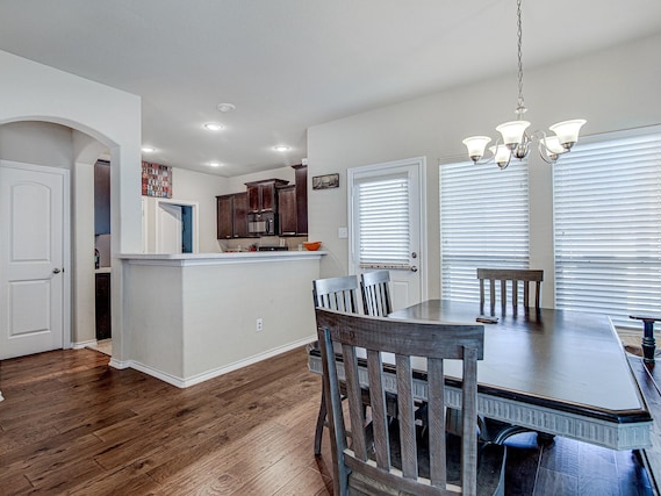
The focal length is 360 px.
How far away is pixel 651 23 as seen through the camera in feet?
8.13

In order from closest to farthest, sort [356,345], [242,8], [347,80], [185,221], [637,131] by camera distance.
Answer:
[356,345], [242,8], [637,131], [347,80], [185,221]

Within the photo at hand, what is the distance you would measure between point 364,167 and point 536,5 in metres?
2.06

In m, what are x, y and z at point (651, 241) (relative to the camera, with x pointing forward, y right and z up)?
(2.64, 2.31, 0.05)

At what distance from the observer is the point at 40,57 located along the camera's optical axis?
107 inches

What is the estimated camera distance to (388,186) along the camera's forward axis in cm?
385

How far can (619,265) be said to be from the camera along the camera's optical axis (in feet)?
9.02

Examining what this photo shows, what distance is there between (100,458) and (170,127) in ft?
12.0

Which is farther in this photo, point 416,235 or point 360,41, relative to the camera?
point 416,235

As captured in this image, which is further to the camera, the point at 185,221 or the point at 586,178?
the point at 185,221

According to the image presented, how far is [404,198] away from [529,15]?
70.0 inches

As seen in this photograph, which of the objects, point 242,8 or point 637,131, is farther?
point 637,131

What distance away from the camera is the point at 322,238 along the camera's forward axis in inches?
174

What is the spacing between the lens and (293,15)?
2.31 metres

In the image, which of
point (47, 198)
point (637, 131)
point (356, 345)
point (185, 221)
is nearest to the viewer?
point (356, 345)

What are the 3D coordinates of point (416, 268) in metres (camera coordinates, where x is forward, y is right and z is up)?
(3.65, 0.87, -0.21)

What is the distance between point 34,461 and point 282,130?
3.94m

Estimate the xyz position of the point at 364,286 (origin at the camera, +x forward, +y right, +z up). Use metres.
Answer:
(2.30, 0.22, -0.25)

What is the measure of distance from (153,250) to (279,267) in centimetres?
344

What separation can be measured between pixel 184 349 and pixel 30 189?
2.69 m

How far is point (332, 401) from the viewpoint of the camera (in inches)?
44.2

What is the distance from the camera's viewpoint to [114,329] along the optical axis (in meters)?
3.45

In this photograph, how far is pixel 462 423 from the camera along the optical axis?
0.89 metres
